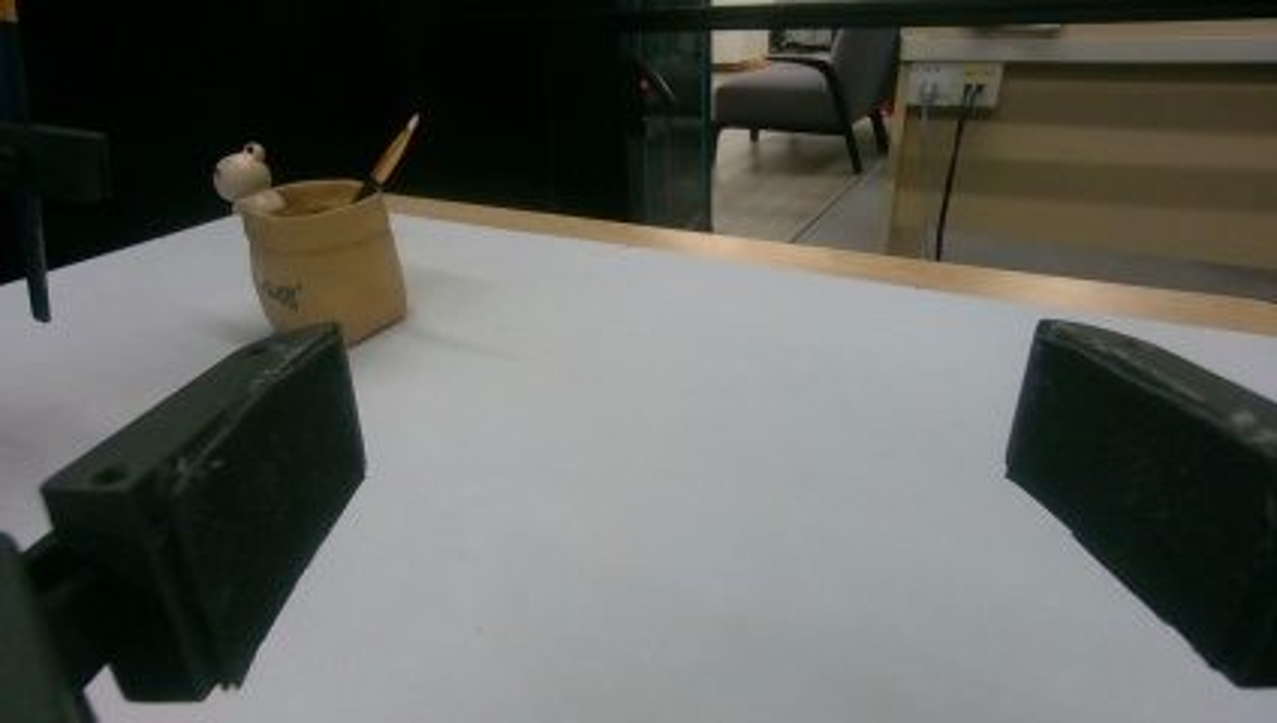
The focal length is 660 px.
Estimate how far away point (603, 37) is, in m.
1.42
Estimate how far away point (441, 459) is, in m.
0.28
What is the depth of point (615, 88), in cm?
146.7
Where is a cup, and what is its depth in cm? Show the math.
Location: (320, 245)
Endpoints: (253, 281), (393, 246)
Size in the image = √((393 − 253)² + (281 − 246)²) = 144 px
Real size ≈ 7.9 cm
Distance from the camera = focal length × real size / size in the image = 660 × 7.9 / 144 = 36.2 cm
